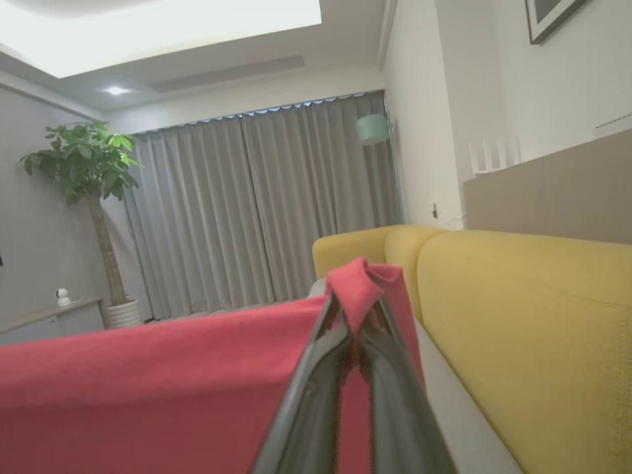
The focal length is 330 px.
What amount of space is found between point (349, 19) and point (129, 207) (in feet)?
9.771

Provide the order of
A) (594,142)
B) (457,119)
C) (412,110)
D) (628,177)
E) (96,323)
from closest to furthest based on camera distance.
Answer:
1. (628,177)
2. (594,142)
3. (457,119)
4. (412,110)
5. (96,323)

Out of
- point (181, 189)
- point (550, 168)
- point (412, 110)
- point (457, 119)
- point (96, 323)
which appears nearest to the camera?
point (550, 168)

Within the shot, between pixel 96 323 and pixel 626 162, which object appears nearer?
pixel 626 162

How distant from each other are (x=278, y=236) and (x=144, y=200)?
1.531m

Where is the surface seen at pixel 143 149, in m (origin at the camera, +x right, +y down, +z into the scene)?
(-1.870, -0.953, 3.826)

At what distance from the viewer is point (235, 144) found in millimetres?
3706

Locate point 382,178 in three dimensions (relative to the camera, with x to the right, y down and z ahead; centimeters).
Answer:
(73.9, -64.0, 357.3)

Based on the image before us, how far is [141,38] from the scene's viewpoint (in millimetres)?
2789

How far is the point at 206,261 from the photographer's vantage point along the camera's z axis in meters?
3.806

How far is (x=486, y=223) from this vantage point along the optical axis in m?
1.351

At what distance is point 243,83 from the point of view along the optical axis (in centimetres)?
364.1

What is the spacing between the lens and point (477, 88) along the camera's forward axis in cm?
156.3

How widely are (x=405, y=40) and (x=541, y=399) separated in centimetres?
241.1

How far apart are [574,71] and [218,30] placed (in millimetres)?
2643

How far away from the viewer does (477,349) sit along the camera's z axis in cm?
71.3

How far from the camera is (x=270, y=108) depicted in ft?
11.863

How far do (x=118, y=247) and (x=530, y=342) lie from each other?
3.953 meters

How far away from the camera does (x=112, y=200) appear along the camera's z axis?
3.720 m

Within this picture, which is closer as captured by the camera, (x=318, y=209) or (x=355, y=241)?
(x=355, y=241)

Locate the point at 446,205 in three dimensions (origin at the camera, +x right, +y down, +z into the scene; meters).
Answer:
(0.762, -0.188, 1.840)

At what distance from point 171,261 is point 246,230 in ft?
3.053

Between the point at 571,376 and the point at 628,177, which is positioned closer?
the point at 571,376
